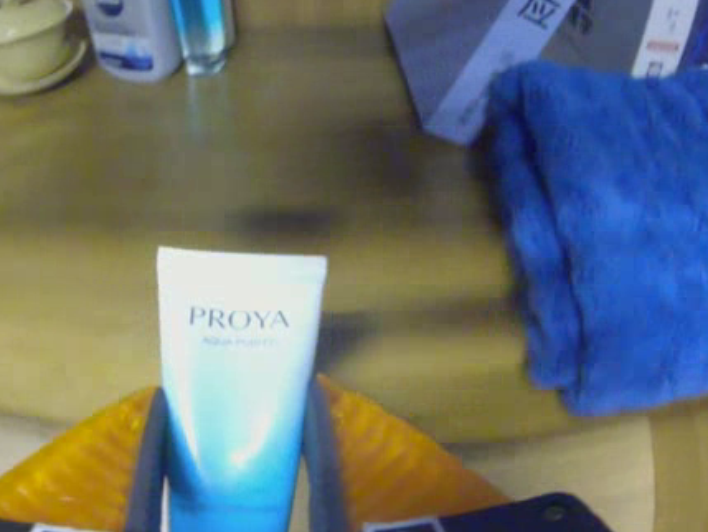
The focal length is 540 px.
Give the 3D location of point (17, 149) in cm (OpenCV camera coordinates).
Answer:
(-20.9, -7.9, 28.4)

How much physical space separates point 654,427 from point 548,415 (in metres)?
0.178

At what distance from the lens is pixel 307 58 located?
369 mm

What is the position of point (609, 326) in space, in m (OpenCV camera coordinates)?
(0.091, 0.027, 0.176)

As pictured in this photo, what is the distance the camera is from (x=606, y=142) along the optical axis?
20.9 cm

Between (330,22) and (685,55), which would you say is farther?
(330,22)

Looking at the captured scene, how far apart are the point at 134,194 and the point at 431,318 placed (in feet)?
0.552

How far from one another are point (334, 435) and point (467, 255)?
155 mm

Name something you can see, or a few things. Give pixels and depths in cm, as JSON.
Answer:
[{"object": "bench", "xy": [94, 232], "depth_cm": 24.8}, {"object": "lidded cup", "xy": [23, 35], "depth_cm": 27.6}, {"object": "blue towel", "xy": [660, 232], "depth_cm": 18.7}]

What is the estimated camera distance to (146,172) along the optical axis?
0.279m

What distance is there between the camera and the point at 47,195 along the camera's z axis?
0.853 feet

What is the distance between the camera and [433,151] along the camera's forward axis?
304 mm

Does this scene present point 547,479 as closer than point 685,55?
No

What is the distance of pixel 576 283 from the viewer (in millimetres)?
188

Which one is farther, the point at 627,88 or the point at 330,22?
the point at 330,22

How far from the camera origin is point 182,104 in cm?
32.3

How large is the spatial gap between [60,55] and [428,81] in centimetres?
25.8

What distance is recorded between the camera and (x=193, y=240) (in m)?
0.251
